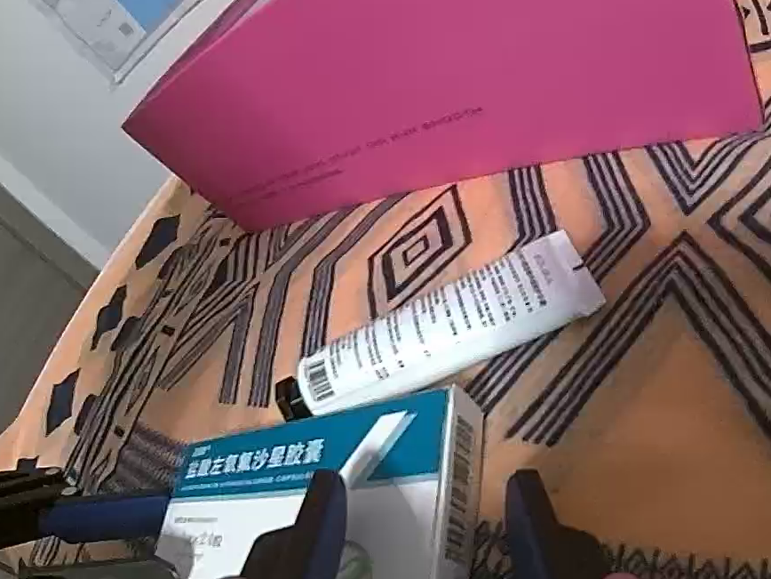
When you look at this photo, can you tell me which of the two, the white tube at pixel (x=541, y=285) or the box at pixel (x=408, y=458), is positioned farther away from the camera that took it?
The farther one is the white tube.

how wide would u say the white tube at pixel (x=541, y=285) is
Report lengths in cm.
Just about 2.6 cm.

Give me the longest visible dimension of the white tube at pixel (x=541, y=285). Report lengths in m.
Best guess, 0.097 m.

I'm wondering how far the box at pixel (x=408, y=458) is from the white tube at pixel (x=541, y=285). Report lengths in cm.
6.1 cm

